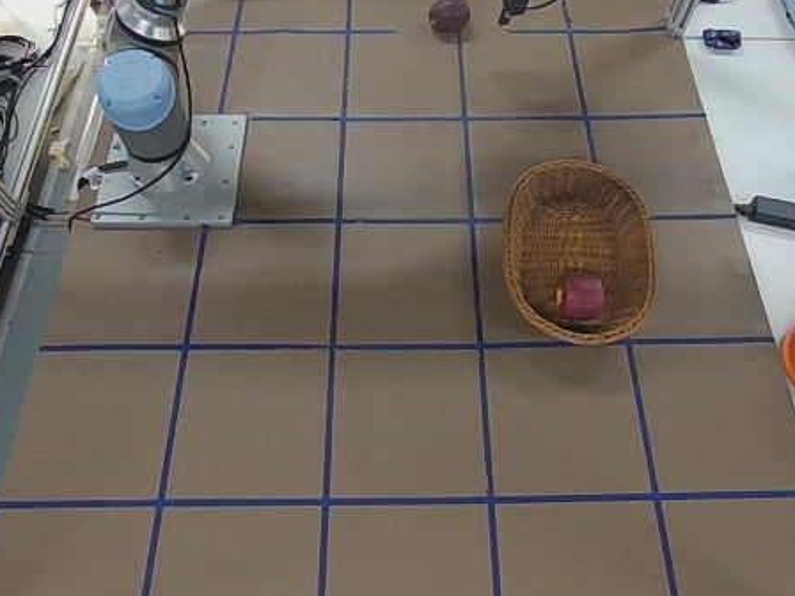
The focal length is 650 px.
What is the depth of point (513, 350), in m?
1.06
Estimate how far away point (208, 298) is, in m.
1.11
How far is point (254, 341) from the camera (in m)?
1.07
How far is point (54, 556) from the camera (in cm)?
91.0
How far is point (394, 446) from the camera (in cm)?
98.4
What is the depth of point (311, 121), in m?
1.30
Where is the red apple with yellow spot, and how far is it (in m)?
(579, 298), 1.008 m
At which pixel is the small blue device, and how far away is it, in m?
(712, 38), 1.487 m
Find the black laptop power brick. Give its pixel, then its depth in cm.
(790, 215), 124.9 cm
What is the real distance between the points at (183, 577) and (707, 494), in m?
0.75
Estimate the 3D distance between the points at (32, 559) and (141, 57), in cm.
75.6
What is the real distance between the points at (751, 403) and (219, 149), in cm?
100.9
